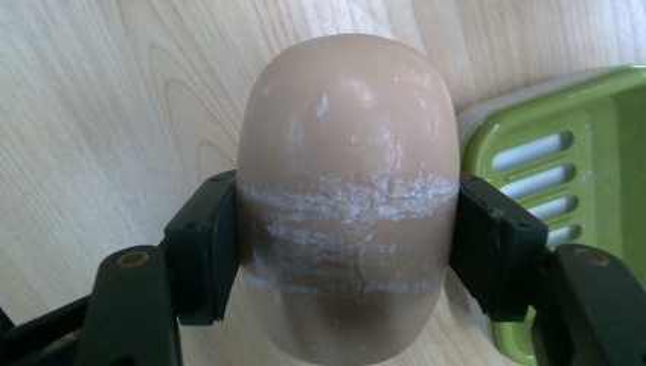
camera distance: the green soap dish at (578, 176) less than the tan soap bar at (346, 189)?

no

If you stretched a string from the green soap dish at (578, 176) straight to the tan soap bar at (346, 189), how long would it be? Answer in centimeters.

15.6 centimeters

Checking: how far is point (197, 110) from my camera right now? Answer in centimeters.

14.8 centimeters

How far is point (582, 92) located from point (288, 333)? Answer in centimeters.

13.5 centimeters

What's the as-the-crow-flies distance from point (332, 337) to point (197, 110)? Answer in centimeters.

11.2 centimeters

